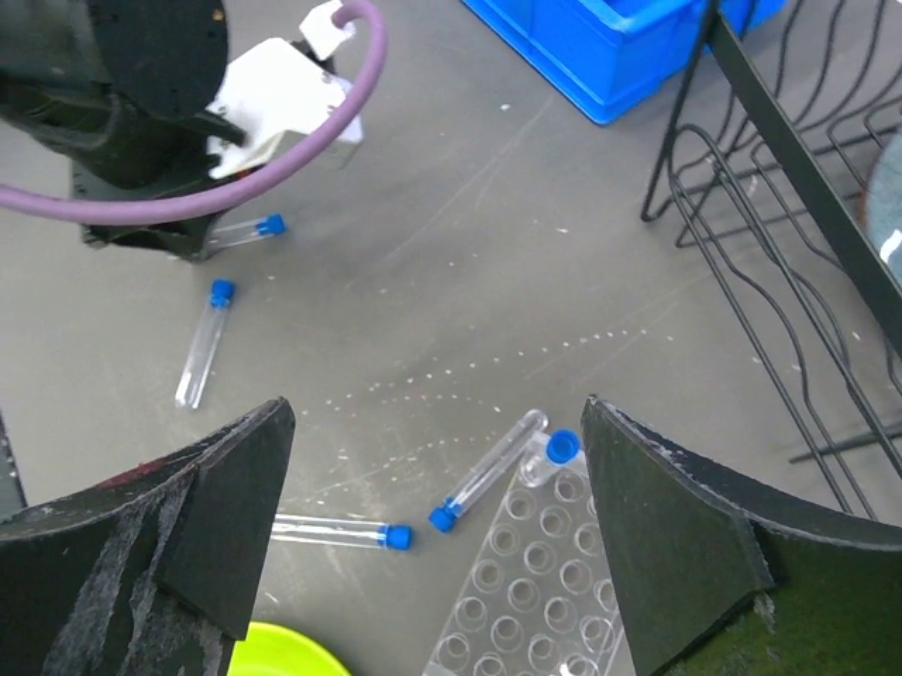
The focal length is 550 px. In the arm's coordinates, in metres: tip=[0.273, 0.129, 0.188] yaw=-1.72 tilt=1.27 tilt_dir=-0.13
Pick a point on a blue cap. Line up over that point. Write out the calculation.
Blue cap: pixel (561, 449)
Where the gripper would land: (457, 498)
Error right in the picture ≈ 0.046 m
Error up in the picture ≈ 0.008 m
Picture right, in the arm's axes = (cos(yaw), sin(yaw)) = (cos(-1.72), sin(-1.72)) = (-0.149, -0.989)
Picture up, in the arm's axes = (-sin(yaw), cos(yaw)) = (0.989, -0.149)
Move = error right * picture right + error up * picture up = 0.046 * (-0.149, -0.989) + 0.008 * (0.989, -0.149) = (0.001, -0.047) m
New position = tip + move = (0.273, 0.129) + (0.001, -0.047) = (0.274, 0.082) m
Distance to move = sqrt(0.001^2 + (-0.047)^2) = 0.047 m
Lined up before the move (within 0.02 m)? 0.047 >= 0.02, so no
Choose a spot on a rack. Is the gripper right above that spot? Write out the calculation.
Rack: pixel (763, 175)
Where the gripper would land: (457, 498)
Error right in the picture ≈ 0.204 m
Error up in the picture ≈ 0.203 m
Picture right, in the arm's axes = (cos(yaw), sin(yaw)) = (cos(-1.72), sin(-1.72)) = (-0.149, -0.989)
Picture up, in the arm's axes = (-sin(yaw), cos(yaw)) = (0.989, -0.149)
Move = error right * picture right + error up * picture up = 0.204 * (-0.149, -0.989) + 0.203 * (0.989, -0.149) = (0.170, -0.232) m
New position = tip + move = (0.273, 0.129) + (0.170, -0.232) = (0.443, -0.103) m
Distance to move = sqrt(0.170^2 + (-0.232)^2) = 0.288 m
Lined up (within 0.02 m)? 0.288 >= 0.02, so no
